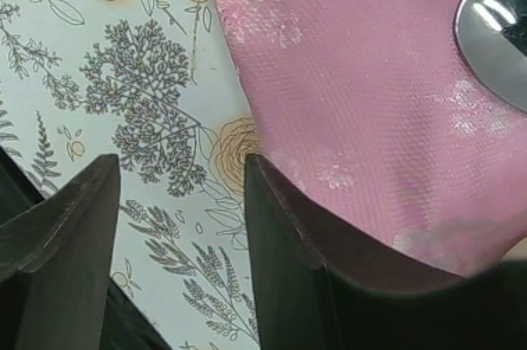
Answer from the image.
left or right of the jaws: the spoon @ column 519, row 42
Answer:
Right, as far as I can tell.
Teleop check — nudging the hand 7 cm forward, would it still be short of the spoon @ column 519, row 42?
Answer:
No
